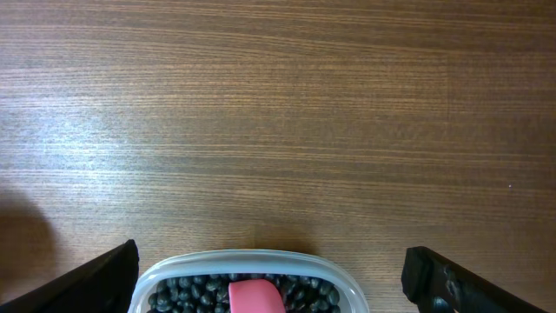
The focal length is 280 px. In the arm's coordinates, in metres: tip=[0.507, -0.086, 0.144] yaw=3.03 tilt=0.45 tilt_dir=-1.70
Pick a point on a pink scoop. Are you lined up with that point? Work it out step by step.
Pink scoop: at (255, 298)
Where the gripper would land: (274, 199)
Gap right in the image ≈ -0.013 m
Gap up in the image ≈ -0.057 m
Image right, in the arm's axes = (cos(yaw), sin(yaw)) = (cos(3.03), sin(3.03)) = (-0.994, 0.111)
Image up, in the arm's axes = (-sin(yaw), cos(yaw)) = (-0.111, -0.994)
Move = gap right × image right + gap up × image up = -0.013 × (-0.994, 0.111) + (-0.057) × (-0.111, -0.994) = (0.019, 0.055) m
Goal = tip + move = (0.507, -0.086) + (0.019, 0.055) = (0.526, -0.031) m
Distance to move = √(0.019² + 0.055²) = 0.058 m
Lined up (within 0.02 m)? 0.058 ≥ 0.02, so no
